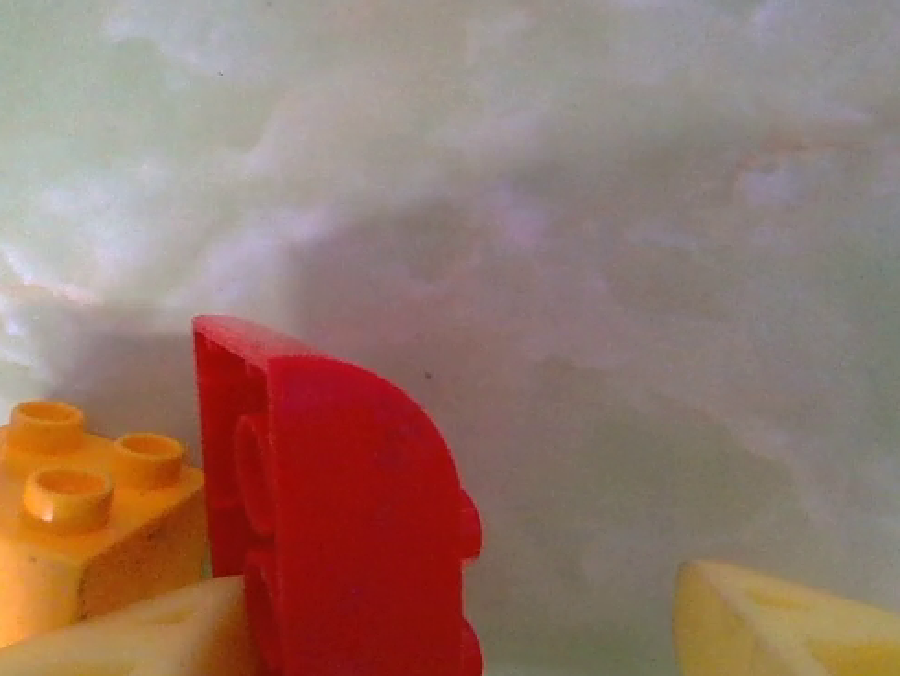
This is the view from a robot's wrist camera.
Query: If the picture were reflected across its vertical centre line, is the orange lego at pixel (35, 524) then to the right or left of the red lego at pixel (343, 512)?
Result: right
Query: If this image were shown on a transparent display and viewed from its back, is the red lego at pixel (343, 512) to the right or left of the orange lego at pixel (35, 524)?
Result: left
